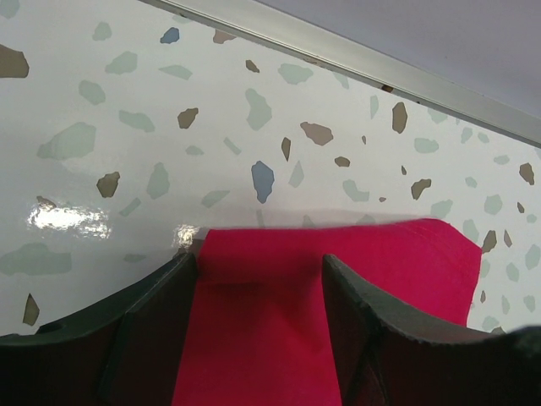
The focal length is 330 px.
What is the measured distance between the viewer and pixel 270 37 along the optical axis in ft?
0.643

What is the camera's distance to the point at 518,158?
251 millimetres

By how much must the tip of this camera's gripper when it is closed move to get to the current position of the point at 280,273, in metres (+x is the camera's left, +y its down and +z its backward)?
(-0.010, 0.009, -0.013)

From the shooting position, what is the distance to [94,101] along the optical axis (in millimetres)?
148

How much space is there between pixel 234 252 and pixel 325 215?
0.060 metres

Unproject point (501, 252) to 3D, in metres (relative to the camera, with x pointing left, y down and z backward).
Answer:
(-0.166, 0.034, -0.240)

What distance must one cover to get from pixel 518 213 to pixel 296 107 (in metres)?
0.195

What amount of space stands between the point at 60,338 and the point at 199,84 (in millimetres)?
137

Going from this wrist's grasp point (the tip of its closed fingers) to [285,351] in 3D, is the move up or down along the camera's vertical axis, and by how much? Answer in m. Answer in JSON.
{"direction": "down", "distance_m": 0.050}

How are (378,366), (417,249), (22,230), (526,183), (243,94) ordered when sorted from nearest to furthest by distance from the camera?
(378,366) → (22,230) → (243,94) → (417,249) → (526,183)

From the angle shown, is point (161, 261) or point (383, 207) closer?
point (161, 261)

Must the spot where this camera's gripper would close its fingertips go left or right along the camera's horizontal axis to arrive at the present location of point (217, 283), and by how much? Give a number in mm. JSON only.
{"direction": "left", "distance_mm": 19}

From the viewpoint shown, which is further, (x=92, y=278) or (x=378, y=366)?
(x=92, y=278)

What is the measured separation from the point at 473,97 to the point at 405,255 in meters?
0.149

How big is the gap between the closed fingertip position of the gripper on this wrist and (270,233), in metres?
0.024

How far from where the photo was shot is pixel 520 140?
0.265m

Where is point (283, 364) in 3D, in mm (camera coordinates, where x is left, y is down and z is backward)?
(-4, 81, -167)

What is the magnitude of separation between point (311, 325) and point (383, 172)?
101 mm

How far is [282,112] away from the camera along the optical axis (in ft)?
0.595

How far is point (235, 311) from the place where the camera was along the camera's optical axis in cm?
15.8

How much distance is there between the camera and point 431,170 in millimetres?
218

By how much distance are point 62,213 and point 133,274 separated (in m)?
0.040

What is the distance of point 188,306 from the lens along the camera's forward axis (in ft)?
0.443

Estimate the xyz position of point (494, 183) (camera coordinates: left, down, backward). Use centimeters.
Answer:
(-16.1, -1.6, -24.0)

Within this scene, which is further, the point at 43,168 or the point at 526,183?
the point at 526,183

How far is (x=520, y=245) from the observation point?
247 millimetres

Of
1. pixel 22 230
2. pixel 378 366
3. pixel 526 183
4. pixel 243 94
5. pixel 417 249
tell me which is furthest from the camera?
pixel 526 183
